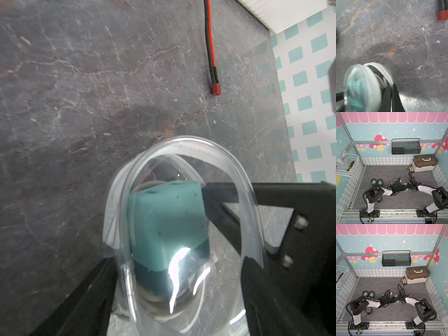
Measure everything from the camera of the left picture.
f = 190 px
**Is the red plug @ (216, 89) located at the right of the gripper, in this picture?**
Yes

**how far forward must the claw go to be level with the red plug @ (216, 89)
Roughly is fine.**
About 0.16 metres

